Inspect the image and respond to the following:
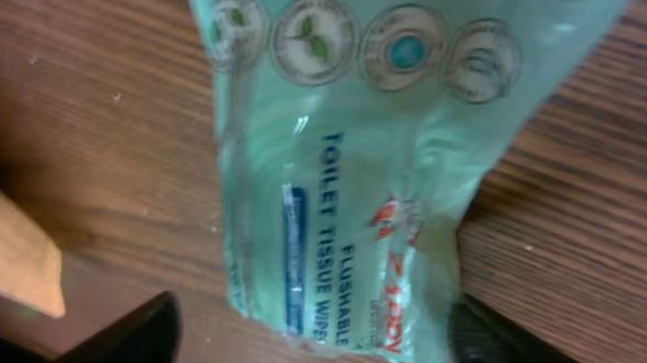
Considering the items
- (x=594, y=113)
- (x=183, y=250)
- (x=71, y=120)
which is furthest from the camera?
(x=183, y=250)

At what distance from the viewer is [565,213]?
103 mm

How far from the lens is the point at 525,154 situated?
0.097m

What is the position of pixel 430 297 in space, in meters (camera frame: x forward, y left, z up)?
(0.088, -0.026, -0.028)

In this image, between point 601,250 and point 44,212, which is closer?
point 601,250

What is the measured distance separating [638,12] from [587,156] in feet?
0.111

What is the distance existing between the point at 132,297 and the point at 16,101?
109 mm

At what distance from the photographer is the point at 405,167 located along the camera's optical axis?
2.76 inches

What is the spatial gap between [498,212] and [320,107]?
0.074m

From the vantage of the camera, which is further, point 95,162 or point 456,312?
point 95,162

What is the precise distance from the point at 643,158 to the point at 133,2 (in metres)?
0.145

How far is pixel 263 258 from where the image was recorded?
0.083 meters

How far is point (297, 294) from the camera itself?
83 mm

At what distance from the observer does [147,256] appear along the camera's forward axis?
0.165 metres

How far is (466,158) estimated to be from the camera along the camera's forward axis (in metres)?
0.073

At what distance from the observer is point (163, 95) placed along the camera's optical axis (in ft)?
0.382

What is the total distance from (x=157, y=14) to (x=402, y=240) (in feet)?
0.309

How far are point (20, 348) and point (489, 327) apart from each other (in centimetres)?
34.4

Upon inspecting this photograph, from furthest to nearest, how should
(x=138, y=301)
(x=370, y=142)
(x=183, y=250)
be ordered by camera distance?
(x=138, y=301) > (x=183, y=250) > (x=370, y=142)

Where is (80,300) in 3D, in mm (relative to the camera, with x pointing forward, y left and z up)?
(205, 145, -71)

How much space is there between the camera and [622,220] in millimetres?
100

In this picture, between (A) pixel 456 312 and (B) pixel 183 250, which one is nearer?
(A) pixel 456 312

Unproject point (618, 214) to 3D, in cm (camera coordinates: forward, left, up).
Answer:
(9.9, -8.1, -0.9)
